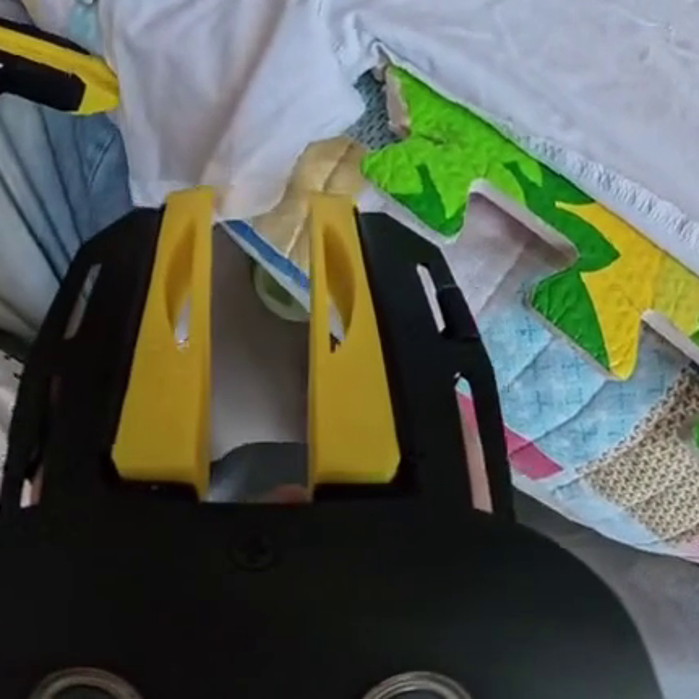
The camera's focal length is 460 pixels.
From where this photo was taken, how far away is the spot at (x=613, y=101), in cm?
17.2
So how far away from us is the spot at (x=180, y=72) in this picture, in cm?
20.5
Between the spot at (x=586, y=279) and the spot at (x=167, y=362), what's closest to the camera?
spot at (x=167, y=362)
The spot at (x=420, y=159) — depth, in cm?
17.1
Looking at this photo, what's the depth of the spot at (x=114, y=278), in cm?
8.0
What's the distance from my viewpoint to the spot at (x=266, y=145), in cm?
19.3
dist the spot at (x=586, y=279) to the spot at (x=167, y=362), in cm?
14.7
